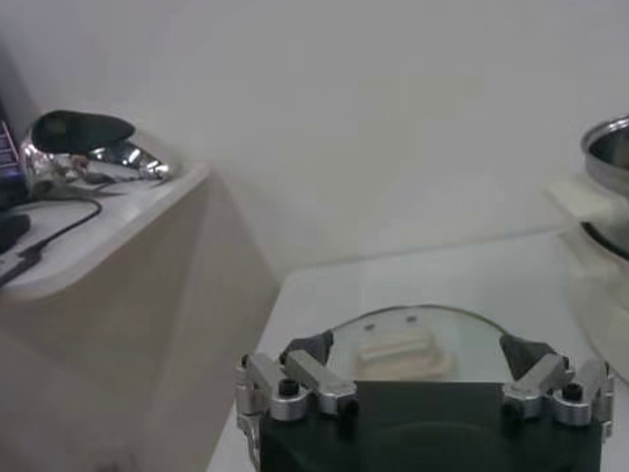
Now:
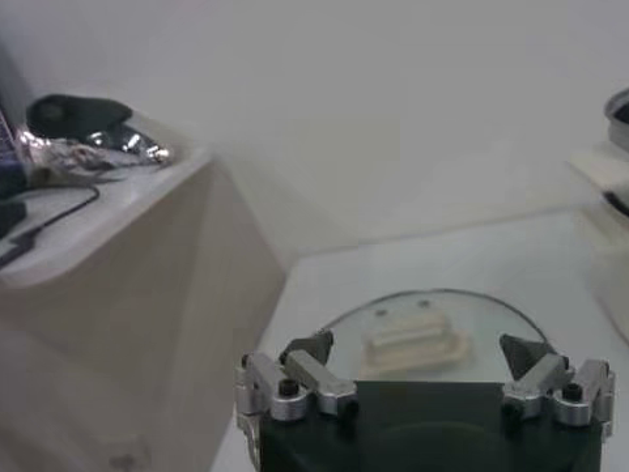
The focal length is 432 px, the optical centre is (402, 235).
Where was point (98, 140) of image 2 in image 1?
[100, 155]
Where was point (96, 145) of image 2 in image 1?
[97, 160]
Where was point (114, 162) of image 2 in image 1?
[115, 176]
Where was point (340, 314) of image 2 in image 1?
[331, 327]
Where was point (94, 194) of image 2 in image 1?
[97, 208]
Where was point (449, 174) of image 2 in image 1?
[438, 194]
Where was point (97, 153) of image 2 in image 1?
[98, 167]
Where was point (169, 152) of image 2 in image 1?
[169, 167]
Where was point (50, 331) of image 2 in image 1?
[42, 338]
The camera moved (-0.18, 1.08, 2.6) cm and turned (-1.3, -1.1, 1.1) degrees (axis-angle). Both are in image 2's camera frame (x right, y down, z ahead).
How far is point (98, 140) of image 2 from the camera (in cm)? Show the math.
Same point in image 1: (100, 155)
Lens distortion: small
Corrected for the turn = (100, 155) rotated by (1.3, 1.1, -1.1) degrees = (109, 152)
Shift in y = 152 - 140 = 12 px
Pixels from centre = 152 - 235 = -83 px
Depth = (focal length × move down - pixels from centre × move ahead) / shift = (432 × 1.08 - (-83) × 2.6) / 12 = (466.56 - (-215.8)) / 12 = 682.36 / 12 = 56.9 cm
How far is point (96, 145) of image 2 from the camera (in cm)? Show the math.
Same point in image 1: (97, 160)
Lens distortion: small
Corrected for the turn = (97, 160) rotated by (1.3, 1.1, -1.1) degrees = (107, 157)
Shift in y = 157 - 145 = 12 px
Pixels from centre = 157 - 235 = -78 px
Depth = (focal length × move down - pixels from centre × move ahead) / shift = (432 × 1.08 - (-78) × 2.6) / 12 = (466.56 - (-202.8)) / 12 = 669.36 / 12 = 55.8 cm
